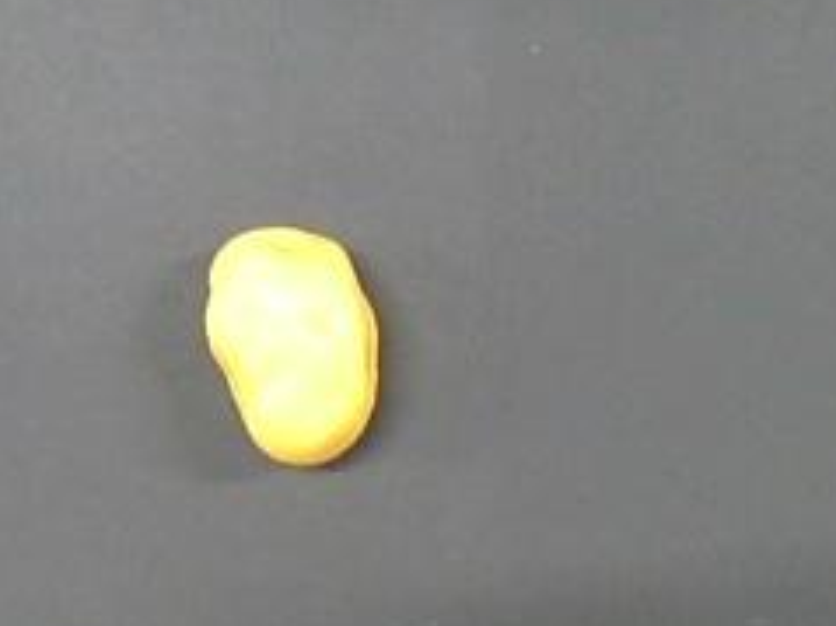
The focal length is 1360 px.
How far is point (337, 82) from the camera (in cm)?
54.4
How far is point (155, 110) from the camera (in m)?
0.55
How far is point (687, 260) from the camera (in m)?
0.55
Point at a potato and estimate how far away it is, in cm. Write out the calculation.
Pixel: (288, 309)
Opposite edges: (292, 229), (292, 463)
Size in the image = 463 - 229 = 234 px
Real size ≈ 9.1 cm
Depth = focal length * real size / size in the image = 1360 * 9.1 / 234 = 52.9 cm
